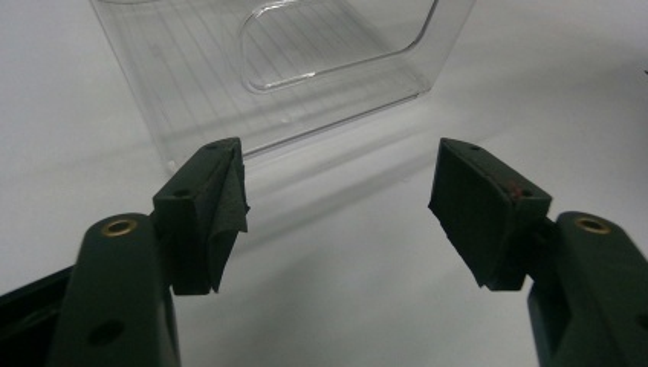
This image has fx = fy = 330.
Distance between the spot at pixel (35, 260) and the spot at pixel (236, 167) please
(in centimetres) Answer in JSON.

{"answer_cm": 8.7}

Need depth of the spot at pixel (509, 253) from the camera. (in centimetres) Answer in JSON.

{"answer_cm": 7.8}

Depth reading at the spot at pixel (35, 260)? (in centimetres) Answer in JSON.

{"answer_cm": 11.8}

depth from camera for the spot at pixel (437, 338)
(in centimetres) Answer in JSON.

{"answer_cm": 12.5}

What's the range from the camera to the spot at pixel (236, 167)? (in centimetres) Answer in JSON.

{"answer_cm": 9.7}

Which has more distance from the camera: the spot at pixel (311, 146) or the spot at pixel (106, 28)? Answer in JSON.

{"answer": "spot at pixel (106, 28)"}

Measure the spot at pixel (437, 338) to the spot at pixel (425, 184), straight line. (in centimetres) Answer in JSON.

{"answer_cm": 7.0}

